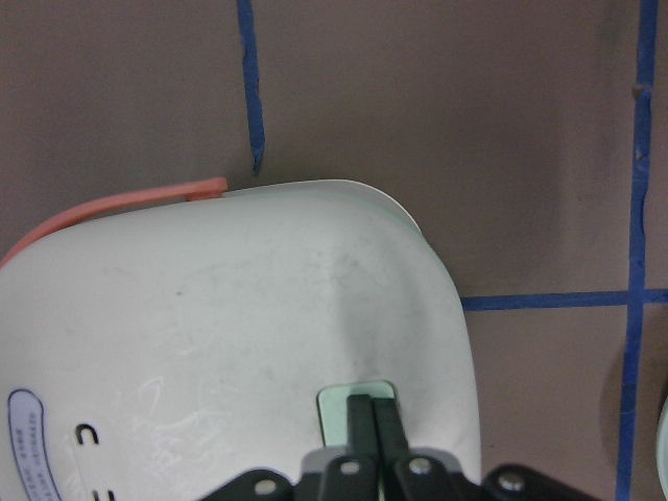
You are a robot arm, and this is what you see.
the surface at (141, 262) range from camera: 154 mm.
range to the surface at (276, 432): 157 mm.
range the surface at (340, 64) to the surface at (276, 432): 234 mm.
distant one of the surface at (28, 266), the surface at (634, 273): The surface at (634, 273).
